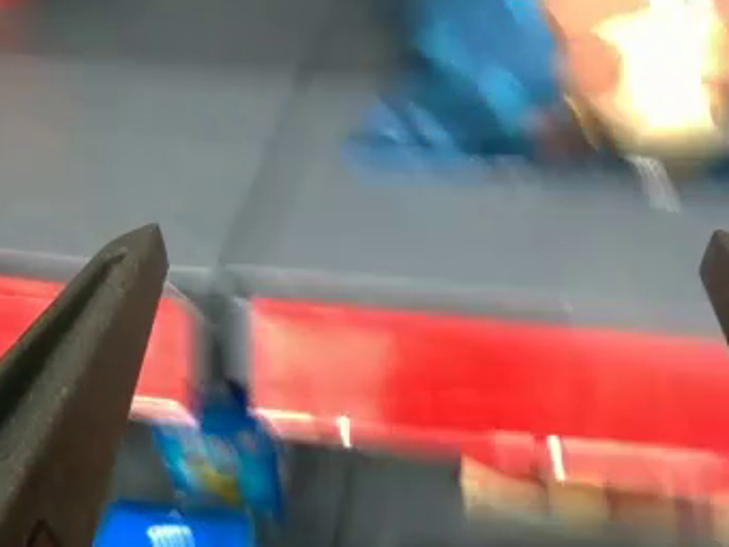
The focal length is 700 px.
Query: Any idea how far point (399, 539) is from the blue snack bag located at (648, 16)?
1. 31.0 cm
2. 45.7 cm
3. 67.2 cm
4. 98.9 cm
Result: 2. 45.7 cm
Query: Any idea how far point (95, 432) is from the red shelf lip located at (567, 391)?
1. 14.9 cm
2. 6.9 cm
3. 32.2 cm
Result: 1. 14.9 cm
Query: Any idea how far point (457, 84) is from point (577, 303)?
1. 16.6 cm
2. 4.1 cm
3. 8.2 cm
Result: 3. 8.2 cm
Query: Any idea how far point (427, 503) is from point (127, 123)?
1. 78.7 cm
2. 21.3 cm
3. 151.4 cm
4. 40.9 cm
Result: 4. 40.9 cm
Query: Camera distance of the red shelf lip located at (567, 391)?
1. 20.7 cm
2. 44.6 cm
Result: 1. 20.7 cm
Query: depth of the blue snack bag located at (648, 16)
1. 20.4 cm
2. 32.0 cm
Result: 1. 20.4 cm
